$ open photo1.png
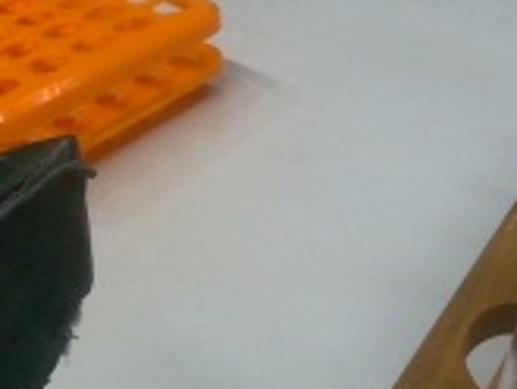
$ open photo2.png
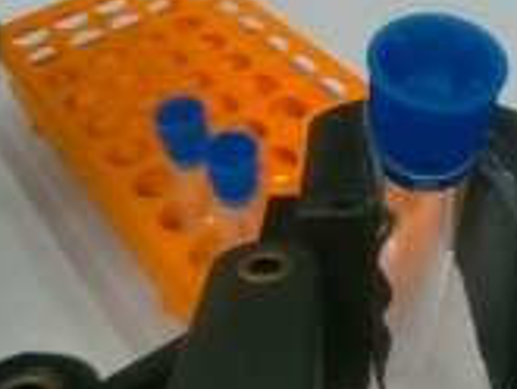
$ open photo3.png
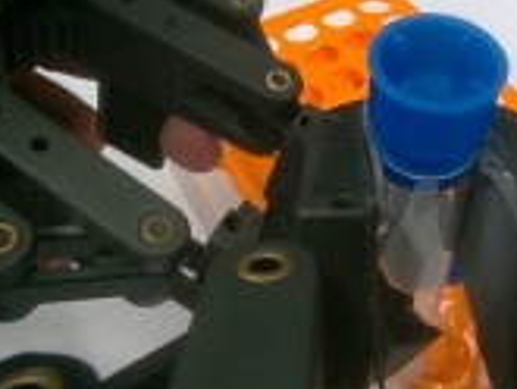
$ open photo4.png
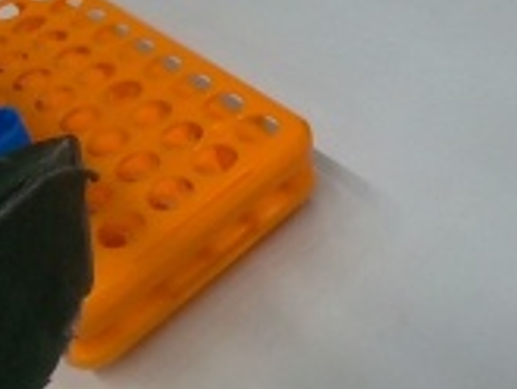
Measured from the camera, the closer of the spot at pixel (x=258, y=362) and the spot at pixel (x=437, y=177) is the spot at pixel (x=258, y=362).
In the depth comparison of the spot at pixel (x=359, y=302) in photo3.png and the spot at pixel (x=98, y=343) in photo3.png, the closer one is the spot at pixel (x=359, y=302) in photo3.png.
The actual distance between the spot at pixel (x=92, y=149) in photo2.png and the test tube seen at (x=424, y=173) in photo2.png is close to 24.2 centimetres.
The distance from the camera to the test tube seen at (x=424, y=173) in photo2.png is 7.6 centimetres.
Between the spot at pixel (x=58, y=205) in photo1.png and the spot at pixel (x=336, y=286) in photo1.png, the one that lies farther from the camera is the spot at pixel (x=336, y=286) in photo1.png.
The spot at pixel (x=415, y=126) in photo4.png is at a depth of 33.5 centimetres.
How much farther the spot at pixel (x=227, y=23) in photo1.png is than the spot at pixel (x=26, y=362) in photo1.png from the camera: 33.6 centimetres.
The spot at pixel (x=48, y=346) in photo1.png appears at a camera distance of 8.2 centimetres.
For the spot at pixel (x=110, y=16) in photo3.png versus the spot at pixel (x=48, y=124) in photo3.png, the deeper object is the spot at pixel (x=110, y=16) in photo3.png.
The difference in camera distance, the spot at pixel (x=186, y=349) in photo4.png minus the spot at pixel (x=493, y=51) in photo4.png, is -8.3 centimetres.
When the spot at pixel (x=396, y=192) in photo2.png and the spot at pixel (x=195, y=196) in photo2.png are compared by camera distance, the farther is the spot at pixel (x=195, y=196) in photo2.png.
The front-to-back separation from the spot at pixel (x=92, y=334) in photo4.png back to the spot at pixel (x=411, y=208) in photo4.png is 5.0 centimetres.
